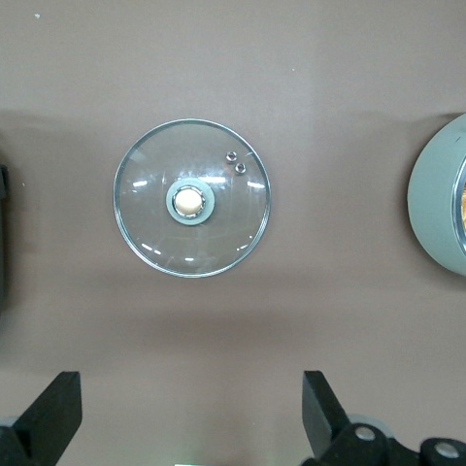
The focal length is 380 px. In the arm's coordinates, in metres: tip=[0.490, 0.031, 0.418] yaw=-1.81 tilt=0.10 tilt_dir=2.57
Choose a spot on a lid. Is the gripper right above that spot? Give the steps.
Lid: pixel (192, 184)
Where the gripper would land: (219, 226)
Error right in the picture ≈ -0.038 m
Error up in the picture ≈ 0.066 m
Picture right, in the arm's axes = (cos(yaw), sin(yaw)) = (cos(-1.81), sin(-1.81)) = (-0.237, -0.972)
Picture up, in the arm's axes = (-sin(yaw), cos(yaw)) = (0.972, -0.237)
Move = error right × picture right + error up × picture up = -0.038 × (-0.237, -0.972) + 0.066 × (0.972, -0.237) = (0.073, 0.021) m
Target = tip + move = (0.490, 0.031) + (0.073, 0.021) = (0.563, 0.052) m
Distance to move = √(0.073² + 0.021²) = 0.076 m
Lined up (within 0.02 m)? 0.076 ≥ 0.02, so no
